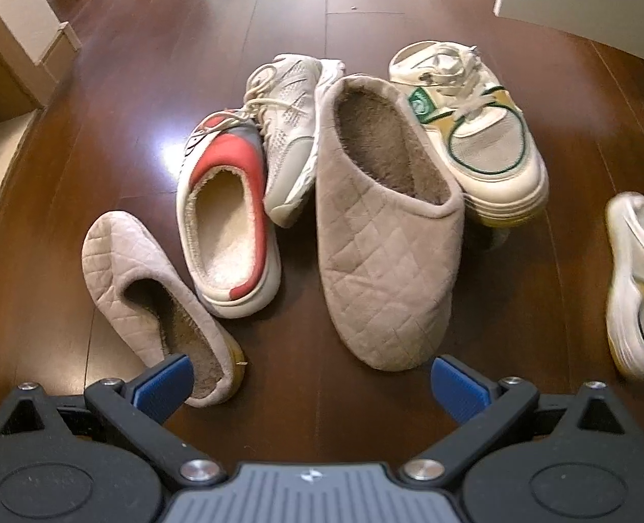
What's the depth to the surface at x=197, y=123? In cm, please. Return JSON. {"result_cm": 53.2}
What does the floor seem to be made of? It seems to be made of dark brown wood or wood-look boards.
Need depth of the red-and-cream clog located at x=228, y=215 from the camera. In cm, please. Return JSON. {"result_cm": 41.0}
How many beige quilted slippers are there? Two slippers.
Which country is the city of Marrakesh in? Marrakesh is in Morocco.
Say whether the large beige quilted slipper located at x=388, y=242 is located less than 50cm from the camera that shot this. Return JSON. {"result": true}
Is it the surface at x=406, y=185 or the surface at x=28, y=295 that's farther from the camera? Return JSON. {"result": "surface at x=28, y=295"}
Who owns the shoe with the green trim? Can't tell from the photo.
